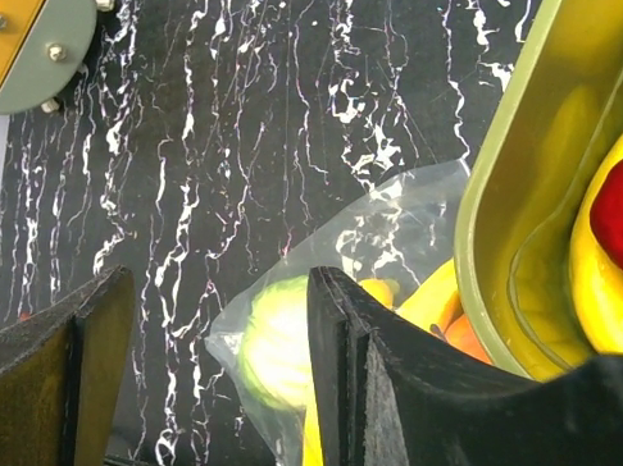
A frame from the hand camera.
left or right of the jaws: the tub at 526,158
That's right.
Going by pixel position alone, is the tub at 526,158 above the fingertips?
Yes.
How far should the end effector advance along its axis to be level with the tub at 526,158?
That'd be 93mm.
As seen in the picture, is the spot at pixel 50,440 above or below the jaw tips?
In the picture, the spot at pixel 50,440 is below the jaw tips.
